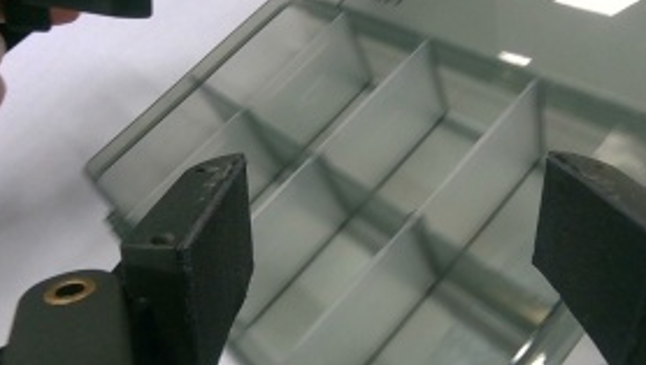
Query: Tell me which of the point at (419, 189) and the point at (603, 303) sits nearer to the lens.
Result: point at (603, 303)
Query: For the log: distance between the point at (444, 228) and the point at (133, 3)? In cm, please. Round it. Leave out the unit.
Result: 13
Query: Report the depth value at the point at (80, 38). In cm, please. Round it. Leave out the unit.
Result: 41
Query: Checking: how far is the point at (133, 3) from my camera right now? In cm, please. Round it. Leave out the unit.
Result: 18
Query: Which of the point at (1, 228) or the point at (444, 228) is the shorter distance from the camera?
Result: point at (444, 228)
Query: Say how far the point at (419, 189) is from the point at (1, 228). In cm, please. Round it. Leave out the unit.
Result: 25
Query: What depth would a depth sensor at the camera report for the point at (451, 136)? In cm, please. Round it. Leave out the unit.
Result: 22
